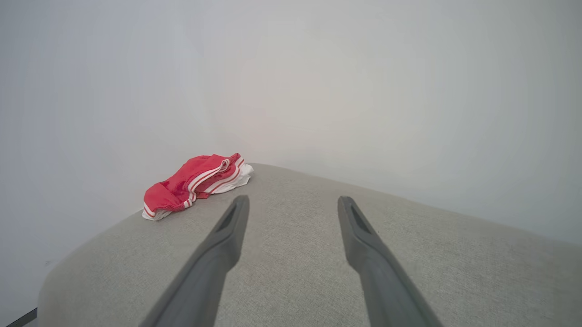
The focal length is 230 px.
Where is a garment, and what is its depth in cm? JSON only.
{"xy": [211, 174], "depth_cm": 46.3}
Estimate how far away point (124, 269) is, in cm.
34.1
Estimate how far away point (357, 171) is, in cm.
61.9
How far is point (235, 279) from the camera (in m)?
0.288
